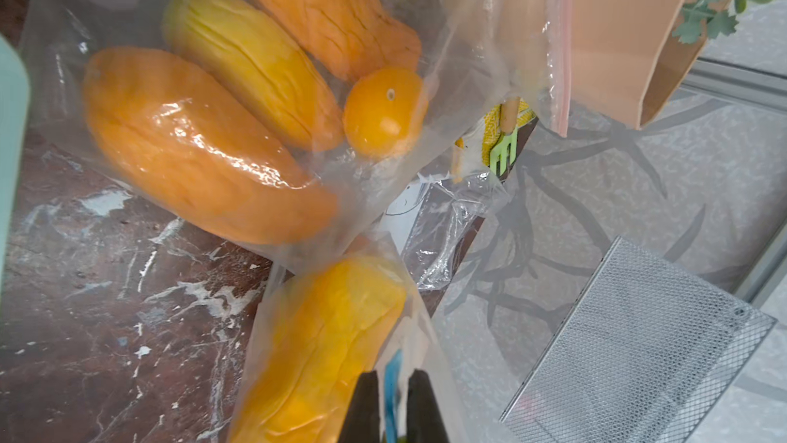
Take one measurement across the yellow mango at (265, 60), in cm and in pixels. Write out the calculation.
Physical size ≈ 4.3 cm
Edge pixels: (235, 96), (287, 34)
Apparent size = sqrt((287 - 235)^2 + (96 - 34)^2) = 81 px
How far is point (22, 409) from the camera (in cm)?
20.7
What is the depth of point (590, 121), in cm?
61.6
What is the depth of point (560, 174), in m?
0.637
